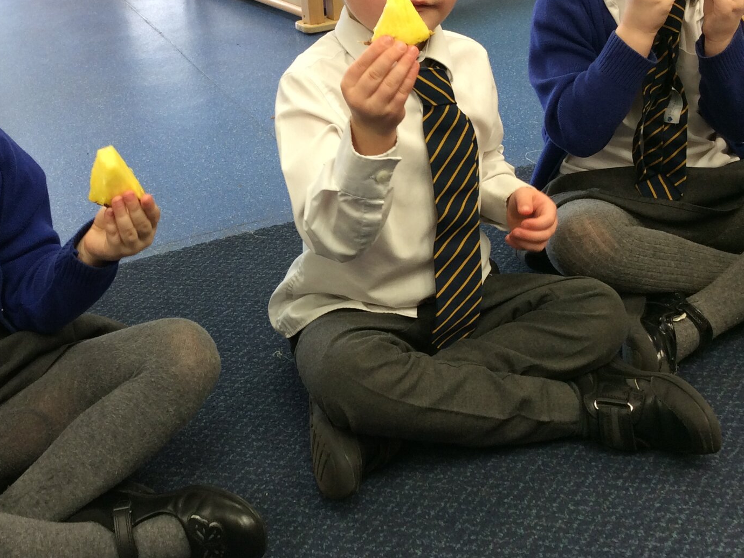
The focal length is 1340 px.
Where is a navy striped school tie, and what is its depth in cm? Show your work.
Location: (451, 205)
Opposite edges: (442, 66), (462, 338)
Size in pixels = √((462 − 442)² + (338 − 66)²) = 273 px
Actual size ≈ 24.2 cm
Distance from the camera = focal length × actual size / size in pixels = 1340 × 24.2 / 273 = 118.8 cm
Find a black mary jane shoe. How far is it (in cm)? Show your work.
Location: (197, 516)
Opposite edges: (75, 513), (265, 533)
Size in pixels = √((265 − 75)² + (533 − 513)²) = 191 px
Actual size ≈ 15.5 cm
Distance from the camera = focal length × actual size / size in pixels = 1340 × 15.5 / 191 = 108.7 cm
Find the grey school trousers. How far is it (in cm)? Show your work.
Location: (467, 370)
Opposite edges: (308, 386), (623, 340)
Size in pixels = √((623 − 308)² + (386 − 340)²) = 318 px
Actual size ≈ 28.0 cm
Distance from the camera = focal length × actual size / size in pixels = 1340 × 28.0 / 318 = 118.0 cm
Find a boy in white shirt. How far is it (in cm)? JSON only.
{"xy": [418, 214], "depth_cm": 119.6}
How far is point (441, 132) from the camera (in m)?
1.181
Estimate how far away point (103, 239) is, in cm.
110.9
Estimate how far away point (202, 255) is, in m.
1.588
